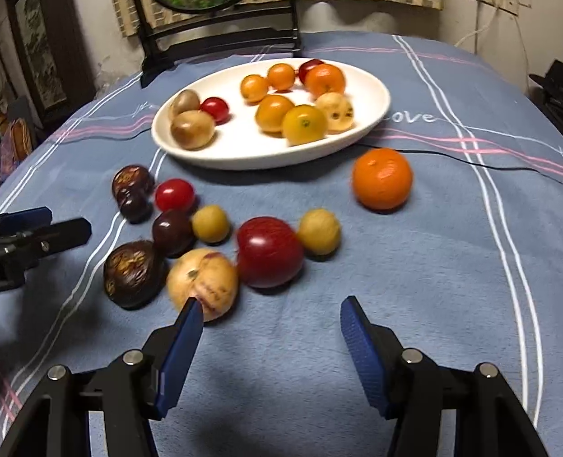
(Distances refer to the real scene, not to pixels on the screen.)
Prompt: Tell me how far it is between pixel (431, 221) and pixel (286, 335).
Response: 12.6 cm

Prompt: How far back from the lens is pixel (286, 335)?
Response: 13.8 cm

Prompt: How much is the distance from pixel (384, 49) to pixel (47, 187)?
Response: 61.8 cm

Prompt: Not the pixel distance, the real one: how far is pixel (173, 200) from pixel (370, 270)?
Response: 14.6 cm

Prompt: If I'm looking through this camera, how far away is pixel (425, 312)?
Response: 13.4 cm

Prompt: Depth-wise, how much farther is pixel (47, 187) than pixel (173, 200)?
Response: 8.6 cm

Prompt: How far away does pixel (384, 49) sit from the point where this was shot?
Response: 43.0 cm

